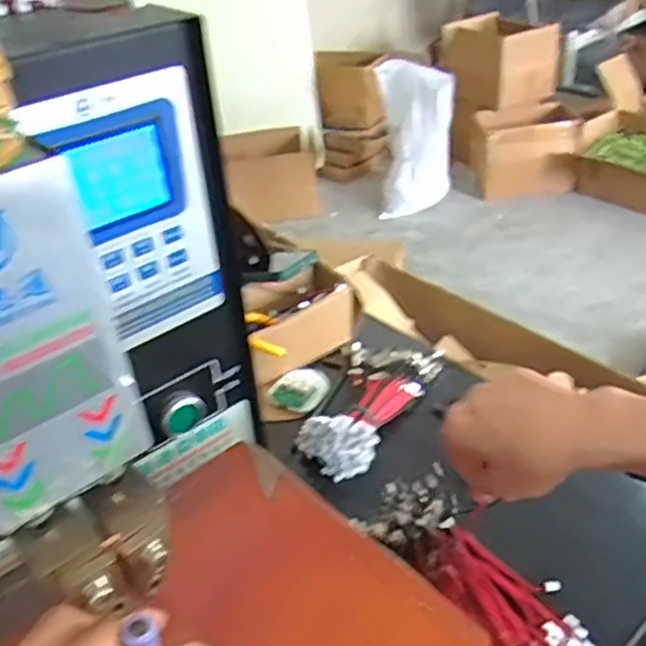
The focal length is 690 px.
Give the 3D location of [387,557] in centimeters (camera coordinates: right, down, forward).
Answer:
(3.5, 12.7, 37.2)

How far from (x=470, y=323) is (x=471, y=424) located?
0.984 m

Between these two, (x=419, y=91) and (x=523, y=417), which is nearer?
(x=523, y=417)

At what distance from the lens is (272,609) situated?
13.68 inches

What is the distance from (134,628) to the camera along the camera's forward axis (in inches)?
11.80

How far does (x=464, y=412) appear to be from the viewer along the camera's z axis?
42.8cm

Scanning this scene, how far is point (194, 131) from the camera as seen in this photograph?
38.3 centimetres

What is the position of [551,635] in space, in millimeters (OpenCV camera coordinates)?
(149, 203, 448)

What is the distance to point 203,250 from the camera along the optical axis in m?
0.424

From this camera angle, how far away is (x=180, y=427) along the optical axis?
45.7 cm

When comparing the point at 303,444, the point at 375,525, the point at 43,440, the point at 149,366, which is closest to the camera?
the point at 43,440

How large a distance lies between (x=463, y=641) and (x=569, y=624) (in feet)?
0.544

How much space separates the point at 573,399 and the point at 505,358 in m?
0.964

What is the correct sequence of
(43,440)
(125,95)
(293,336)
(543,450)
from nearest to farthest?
1. (43,440)
2. (125,95)
3. (543,450)
4. (293,336)

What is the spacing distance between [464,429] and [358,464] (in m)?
0.178

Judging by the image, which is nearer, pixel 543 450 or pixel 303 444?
pixel 543 450

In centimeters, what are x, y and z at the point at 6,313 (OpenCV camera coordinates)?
(-10.3, -0.3, 22.4)

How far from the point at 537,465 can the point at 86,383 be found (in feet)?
0.848

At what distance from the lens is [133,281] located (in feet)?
1.309

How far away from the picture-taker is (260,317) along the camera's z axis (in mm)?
713

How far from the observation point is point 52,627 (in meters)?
0.297

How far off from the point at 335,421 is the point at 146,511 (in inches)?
12.03
